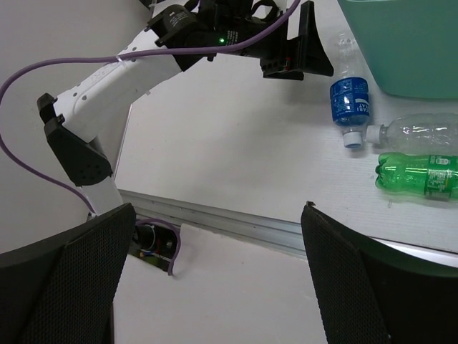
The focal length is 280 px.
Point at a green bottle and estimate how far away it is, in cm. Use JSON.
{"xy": [430, 175], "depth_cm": 38.1}
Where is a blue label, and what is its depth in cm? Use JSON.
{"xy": [351, 91], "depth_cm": 46.7}
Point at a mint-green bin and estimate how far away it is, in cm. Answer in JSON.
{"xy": [406, 37], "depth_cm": 31.8}
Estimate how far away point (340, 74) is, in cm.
54.7
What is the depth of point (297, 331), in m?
0.497
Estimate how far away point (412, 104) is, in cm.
46.5
